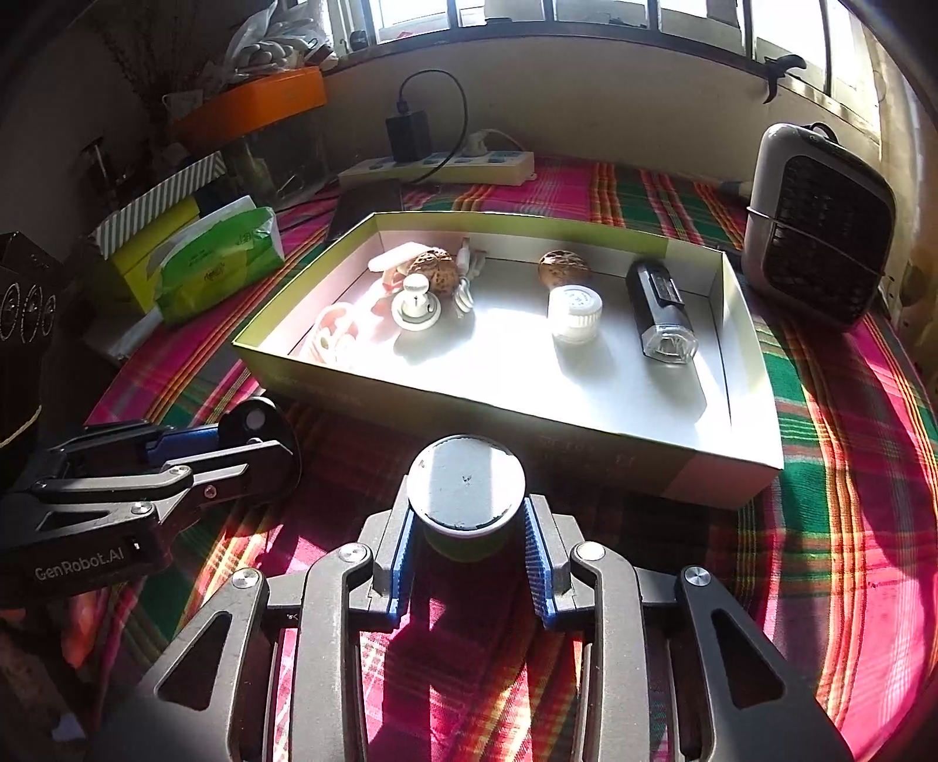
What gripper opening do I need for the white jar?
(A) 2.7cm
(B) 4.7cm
(A) 2.7cm
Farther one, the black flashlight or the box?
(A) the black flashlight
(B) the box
(A) the black flashlight
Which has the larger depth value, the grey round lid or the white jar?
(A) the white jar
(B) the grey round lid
(A) the white jar
